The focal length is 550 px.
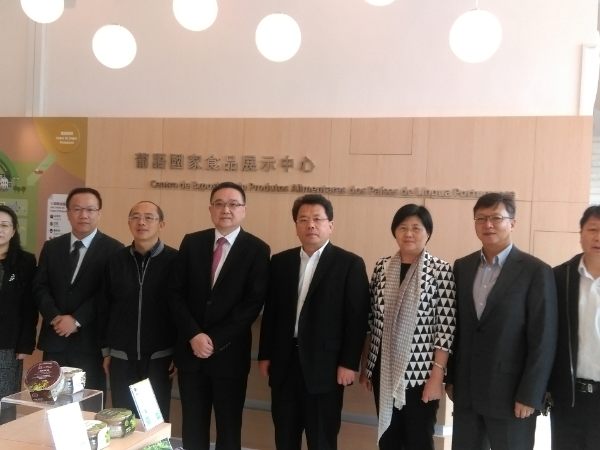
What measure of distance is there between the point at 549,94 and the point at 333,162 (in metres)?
2.06

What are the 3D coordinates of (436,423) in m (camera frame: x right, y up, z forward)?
(0.79, -1.15, 3.17)

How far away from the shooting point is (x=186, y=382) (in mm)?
2965

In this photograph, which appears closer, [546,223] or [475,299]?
[475,299]

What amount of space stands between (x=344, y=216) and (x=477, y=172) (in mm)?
1282

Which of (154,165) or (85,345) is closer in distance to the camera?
(85,345)

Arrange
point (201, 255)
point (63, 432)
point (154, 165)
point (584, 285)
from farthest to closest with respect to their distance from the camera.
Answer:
point (154, 165)
point (201, 255)
point (584, 285)
point (63, 432)

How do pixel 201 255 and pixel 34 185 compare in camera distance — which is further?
pixel 34 185

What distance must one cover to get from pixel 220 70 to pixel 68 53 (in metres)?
1.81

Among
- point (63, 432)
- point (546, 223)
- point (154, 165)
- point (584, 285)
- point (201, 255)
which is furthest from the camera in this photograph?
point (154, 165)

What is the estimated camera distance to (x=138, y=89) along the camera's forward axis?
5.93 metres

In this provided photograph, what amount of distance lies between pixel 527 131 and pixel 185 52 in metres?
3.52

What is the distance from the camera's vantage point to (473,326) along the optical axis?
2510mm

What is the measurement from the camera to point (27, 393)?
79.3 inches

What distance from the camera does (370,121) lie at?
205 inches

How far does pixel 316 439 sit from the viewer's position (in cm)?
274

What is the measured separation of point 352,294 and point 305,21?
3.65 metres

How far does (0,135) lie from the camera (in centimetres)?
612

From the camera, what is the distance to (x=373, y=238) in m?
5.19

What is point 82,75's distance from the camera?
19.9 ft

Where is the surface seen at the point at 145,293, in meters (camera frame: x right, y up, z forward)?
(-0.85, -0.38, 3.01)

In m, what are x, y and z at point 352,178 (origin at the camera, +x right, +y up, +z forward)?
(0.50, 0.45, 5.24)

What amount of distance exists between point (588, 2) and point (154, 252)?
4429 mm
